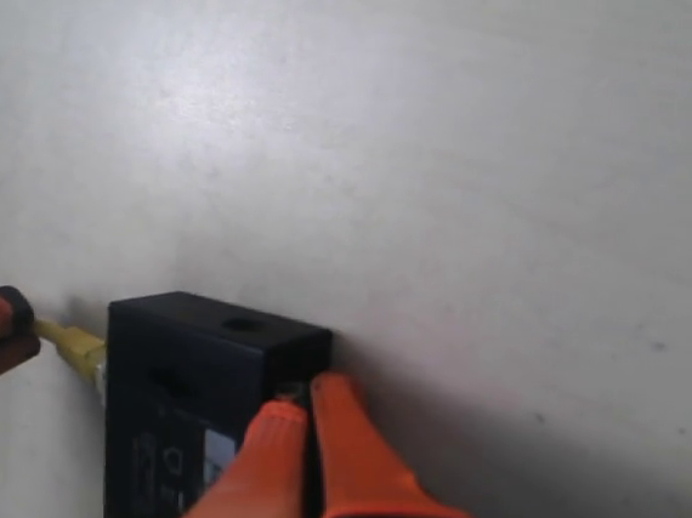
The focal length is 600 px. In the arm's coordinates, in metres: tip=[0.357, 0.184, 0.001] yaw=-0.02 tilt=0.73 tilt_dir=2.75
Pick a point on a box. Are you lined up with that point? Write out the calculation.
Box: pixel (180, 364)
Where the gripper would land if lowered vertically: (348, 417)
Error right in the image ≈ -0.025 m
Error up in the image ≈ 0.012 m
Image right, in the arm's axes = (cos(yaw), sin(yaw)) = (cos(-0.02), sin(-0.02)) = (1.000, -0.020)
Image up, in the arm's axes = (-sin(yaw), cos(yaw)) = (0.020, 1.000)
Move = error right × image right + error up × image up = -0.025 × (1.000, -0.020) + 0.012 × (0.020, 1.000) = (-0.025, 0.013) m
Target = tip + move = (0.357, 0.184) + (-0.025, 0.013) = (0.332, 0.197) m
Distance to move = √((-0.025)² + 0.013²) = 0.028 m
Lined up (within 0.02 m)? 0.028 ≥ 0.02, so no
